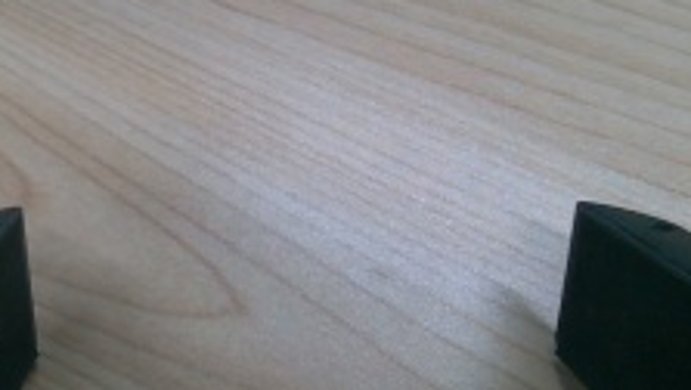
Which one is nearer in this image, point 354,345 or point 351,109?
point 354,345

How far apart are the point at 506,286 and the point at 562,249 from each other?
12mm

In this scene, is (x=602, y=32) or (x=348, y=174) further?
(x=602, y=32)

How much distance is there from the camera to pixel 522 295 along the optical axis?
0.11 metres

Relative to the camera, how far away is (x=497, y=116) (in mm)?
127

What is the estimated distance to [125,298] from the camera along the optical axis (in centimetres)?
10.1

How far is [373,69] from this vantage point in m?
0.13

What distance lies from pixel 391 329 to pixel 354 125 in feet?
0.12

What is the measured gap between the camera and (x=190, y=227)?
0.11m

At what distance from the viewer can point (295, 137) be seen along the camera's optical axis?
0.391 ft

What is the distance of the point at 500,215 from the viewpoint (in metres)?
0.12

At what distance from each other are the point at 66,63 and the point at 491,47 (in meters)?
0.08

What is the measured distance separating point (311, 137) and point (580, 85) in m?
0.05

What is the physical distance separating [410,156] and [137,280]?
2.01 inches

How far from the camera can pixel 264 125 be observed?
12.0cm

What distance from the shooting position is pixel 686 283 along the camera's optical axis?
2.86 inches

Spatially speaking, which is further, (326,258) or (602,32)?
(602,32)

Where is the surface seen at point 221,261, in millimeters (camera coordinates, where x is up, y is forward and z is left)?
(-11, 106, 20)

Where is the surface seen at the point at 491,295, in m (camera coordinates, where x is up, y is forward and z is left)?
(-0.016, 0.110, -0.022)

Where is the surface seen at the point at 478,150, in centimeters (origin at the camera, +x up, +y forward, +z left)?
(0.8, 12.3, -2.3)

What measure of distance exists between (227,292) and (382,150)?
38mm
